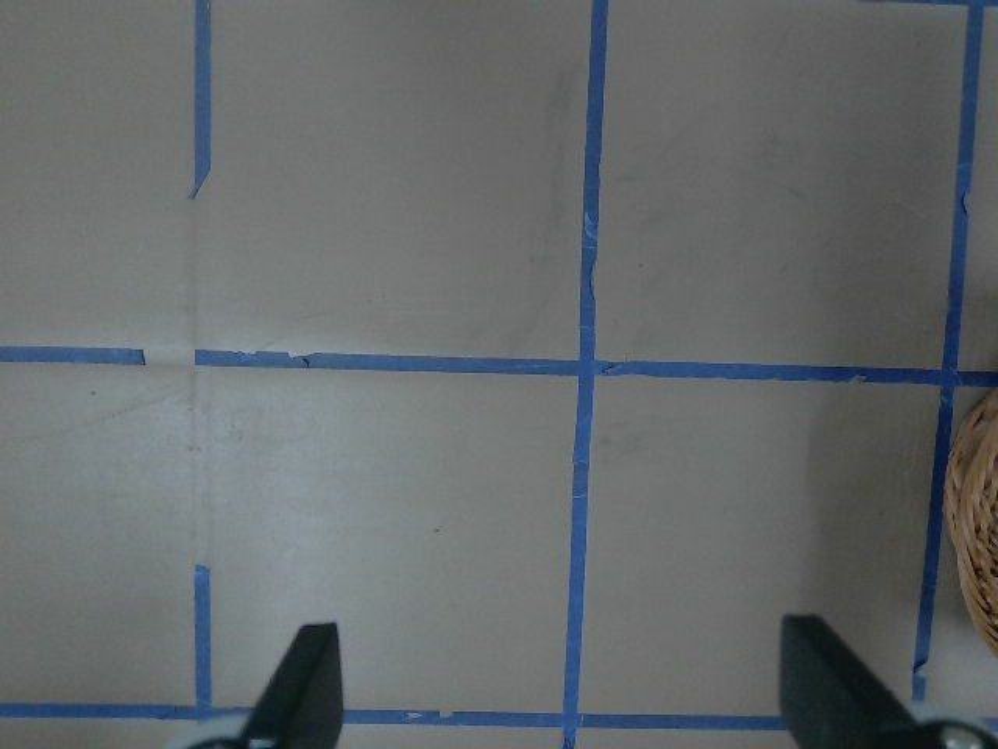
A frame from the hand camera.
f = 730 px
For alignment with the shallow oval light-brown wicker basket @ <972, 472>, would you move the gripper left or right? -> Right, no doubt.
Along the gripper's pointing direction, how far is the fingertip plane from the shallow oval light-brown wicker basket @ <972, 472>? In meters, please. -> 0.257 m more.
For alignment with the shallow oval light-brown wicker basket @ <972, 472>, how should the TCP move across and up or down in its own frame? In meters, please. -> Move the gripper 0.259 m right and 0.027 m down.
